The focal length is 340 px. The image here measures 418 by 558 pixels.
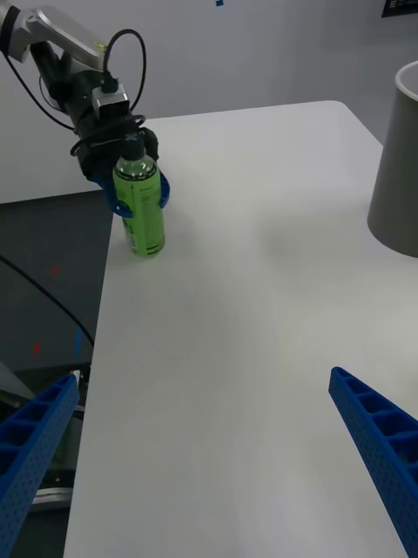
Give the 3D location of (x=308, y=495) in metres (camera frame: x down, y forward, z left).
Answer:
(0.193, 0.305, -0.093)

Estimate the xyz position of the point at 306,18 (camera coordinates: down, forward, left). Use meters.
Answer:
(-1.102, 1.417, -0.422)

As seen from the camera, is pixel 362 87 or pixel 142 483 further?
pixel 362 87

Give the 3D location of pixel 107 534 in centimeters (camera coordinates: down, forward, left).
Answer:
(21.5, 28.9, 8.4)

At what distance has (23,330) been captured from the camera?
1.452 metres

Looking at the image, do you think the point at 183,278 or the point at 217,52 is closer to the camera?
the point at 183,278

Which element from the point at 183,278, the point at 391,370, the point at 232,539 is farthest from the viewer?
the point at 183,278

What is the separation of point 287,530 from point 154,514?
0.379ft

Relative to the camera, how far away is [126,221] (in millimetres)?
469

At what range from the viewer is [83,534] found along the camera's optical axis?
11.38 inches

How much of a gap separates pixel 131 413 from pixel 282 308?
8.84 inches

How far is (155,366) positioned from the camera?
0.394 m

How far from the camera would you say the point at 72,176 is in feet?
6.048

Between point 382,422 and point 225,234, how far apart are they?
443 mm

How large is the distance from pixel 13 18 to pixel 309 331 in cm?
52.4

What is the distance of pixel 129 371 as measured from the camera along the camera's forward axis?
1.280 feet

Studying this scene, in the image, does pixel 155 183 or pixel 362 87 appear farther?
pixel 362 87

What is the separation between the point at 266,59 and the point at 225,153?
1.113 metres

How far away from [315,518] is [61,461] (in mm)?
744

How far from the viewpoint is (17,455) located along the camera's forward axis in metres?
0.104

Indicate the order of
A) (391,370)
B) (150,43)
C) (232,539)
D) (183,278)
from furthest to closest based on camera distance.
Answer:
(150,43) → (183,278) → (391,370) → (232,539)

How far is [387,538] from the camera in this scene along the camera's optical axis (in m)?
0.288

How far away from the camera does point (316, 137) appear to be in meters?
0.755
